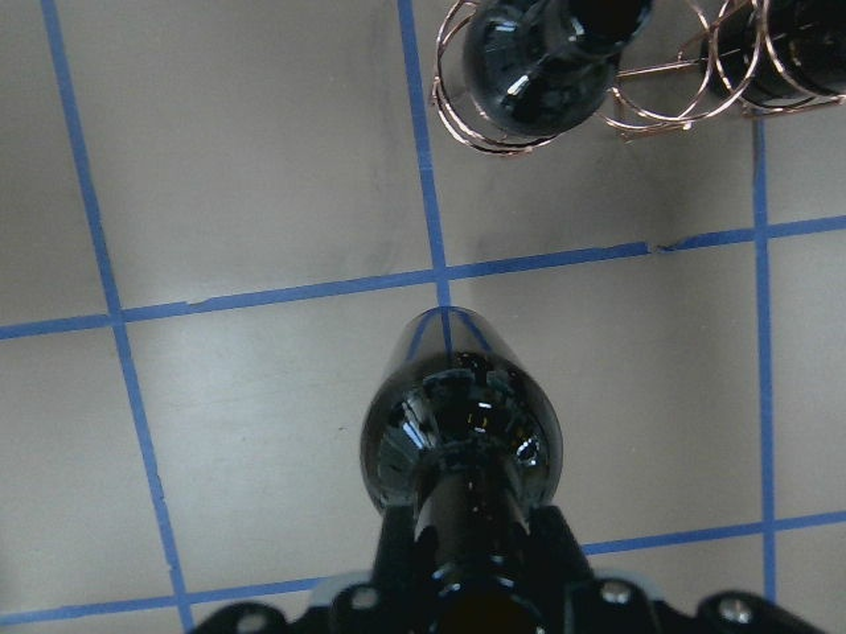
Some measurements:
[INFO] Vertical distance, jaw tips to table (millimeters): 304
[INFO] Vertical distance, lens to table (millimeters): 449
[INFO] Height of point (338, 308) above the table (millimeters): 0
